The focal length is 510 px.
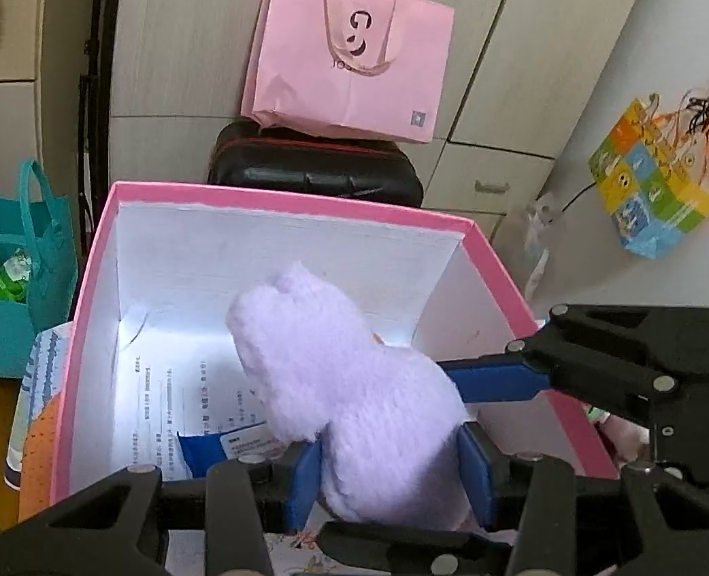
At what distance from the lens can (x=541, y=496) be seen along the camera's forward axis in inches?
3.38

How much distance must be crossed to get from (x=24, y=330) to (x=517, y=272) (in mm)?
1118

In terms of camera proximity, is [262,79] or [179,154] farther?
[179,154]

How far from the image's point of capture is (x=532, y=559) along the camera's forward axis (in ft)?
0.202

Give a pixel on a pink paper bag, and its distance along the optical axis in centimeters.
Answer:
(352, 62), 76.6 centimeters

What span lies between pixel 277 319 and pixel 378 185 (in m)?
0.716

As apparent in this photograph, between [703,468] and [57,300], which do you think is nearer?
[703,468]

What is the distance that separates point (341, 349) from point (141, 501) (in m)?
0.081

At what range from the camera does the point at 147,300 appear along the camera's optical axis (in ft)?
0.922

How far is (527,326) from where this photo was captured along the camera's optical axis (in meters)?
0.243

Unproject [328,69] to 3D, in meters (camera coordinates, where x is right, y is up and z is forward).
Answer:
(-0.044, 0.348, 0.759)

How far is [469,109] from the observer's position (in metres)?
1.037

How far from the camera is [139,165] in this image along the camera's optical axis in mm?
900

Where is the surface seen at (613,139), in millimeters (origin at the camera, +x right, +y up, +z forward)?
(532, 319, 930)

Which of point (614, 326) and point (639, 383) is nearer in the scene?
point (639, 383)

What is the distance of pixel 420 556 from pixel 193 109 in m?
0.896

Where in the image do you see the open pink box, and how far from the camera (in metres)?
(484, 254), 0.281 metres

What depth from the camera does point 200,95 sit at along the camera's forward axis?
0.844 meters

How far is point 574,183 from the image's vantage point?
117.7cm
